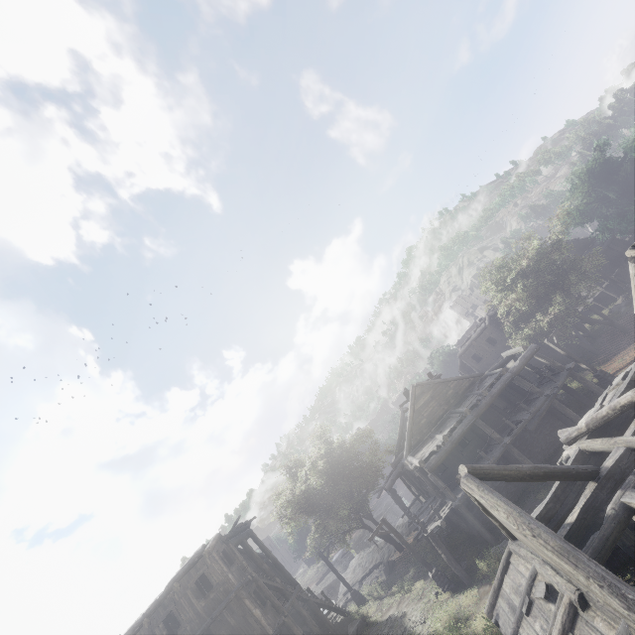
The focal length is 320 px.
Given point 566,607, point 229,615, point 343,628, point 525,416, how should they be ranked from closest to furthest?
point 566,607 < point 229,615 < point 525,416 < point 343,628

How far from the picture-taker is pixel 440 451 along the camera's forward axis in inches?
779

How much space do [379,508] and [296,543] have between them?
18.0 m

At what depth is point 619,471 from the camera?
9.53m

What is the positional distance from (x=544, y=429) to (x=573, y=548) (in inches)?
731

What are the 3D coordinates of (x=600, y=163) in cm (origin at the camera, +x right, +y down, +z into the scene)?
(2939, -1601, 3294)

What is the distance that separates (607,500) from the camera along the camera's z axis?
9.34 m

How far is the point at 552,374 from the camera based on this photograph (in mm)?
21953

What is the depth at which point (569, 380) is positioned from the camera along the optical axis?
2730cm

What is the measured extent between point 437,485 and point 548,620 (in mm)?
11288

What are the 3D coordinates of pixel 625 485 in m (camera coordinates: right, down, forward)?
(8.08, 4.41, 8.33)

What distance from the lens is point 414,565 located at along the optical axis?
79.2 ft

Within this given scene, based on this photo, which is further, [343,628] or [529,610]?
[343,628]

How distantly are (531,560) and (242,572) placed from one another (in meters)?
16.8

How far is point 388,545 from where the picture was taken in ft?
111

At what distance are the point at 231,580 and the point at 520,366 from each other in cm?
2200

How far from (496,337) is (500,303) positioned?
5225mm

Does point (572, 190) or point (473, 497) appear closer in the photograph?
point (473, 497)

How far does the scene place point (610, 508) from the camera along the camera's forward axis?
821 centimetres

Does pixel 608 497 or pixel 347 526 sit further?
pixel 347 526

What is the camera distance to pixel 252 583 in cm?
1903

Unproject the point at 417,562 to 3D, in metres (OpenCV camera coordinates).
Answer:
(7.56, 18.55, 24.08)

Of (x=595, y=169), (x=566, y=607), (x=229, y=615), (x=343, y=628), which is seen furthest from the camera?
(x=595, y=169)
